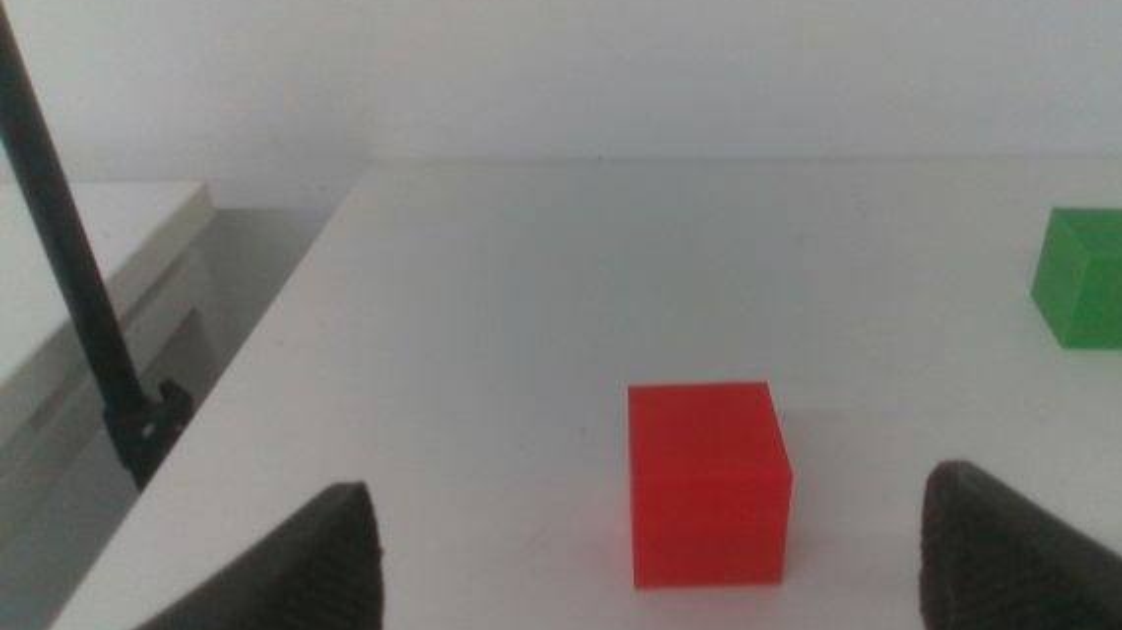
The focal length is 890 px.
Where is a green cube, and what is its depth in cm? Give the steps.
Pixel: (1117, 268)
Opposite edges: (1115, 346), (1118, 209)
Apparent size = √((1118 - 1115)² + (346 - 209)²) = 137 px
True size ≈ 6.9 cm
Distance = focal length · true size / apparent size = 890 · 6.9 / 137 = 44.8 cm
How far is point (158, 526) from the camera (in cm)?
34.8
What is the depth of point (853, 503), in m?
0.346
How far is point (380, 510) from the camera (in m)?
0.351
